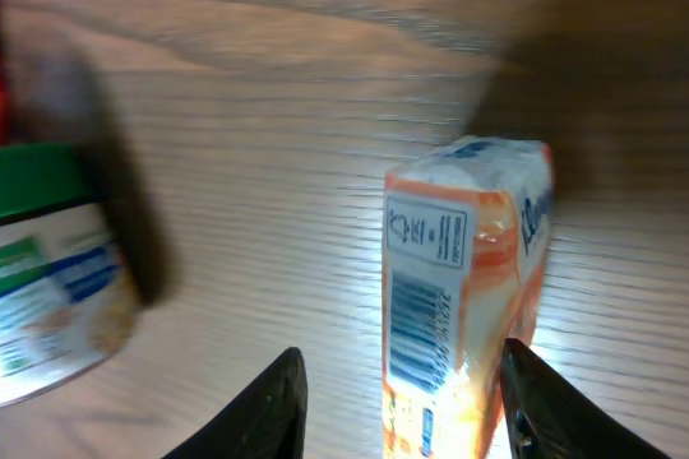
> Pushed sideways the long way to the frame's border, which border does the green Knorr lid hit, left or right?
right
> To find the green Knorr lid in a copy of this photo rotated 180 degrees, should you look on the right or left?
right
